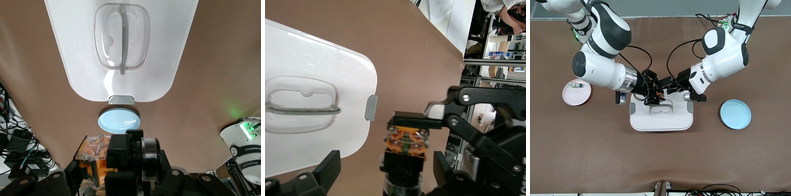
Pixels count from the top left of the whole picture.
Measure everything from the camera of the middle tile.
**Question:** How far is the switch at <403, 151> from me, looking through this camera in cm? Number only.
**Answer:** 17.0

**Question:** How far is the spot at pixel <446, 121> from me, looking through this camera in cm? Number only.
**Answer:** 16.6

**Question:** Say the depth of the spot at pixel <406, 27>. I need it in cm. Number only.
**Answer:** 66.1

